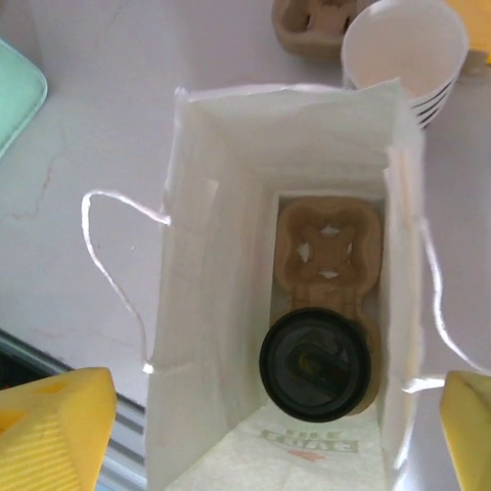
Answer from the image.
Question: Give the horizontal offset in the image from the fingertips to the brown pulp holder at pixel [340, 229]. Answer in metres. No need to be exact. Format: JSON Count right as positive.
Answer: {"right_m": 0.07}

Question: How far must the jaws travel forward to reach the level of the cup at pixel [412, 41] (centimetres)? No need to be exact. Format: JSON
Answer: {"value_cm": 26}

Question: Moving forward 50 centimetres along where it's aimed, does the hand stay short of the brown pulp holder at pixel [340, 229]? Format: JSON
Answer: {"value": false}

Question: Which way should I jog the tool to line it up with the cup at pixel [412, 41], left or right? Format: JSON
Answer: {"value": "right"}

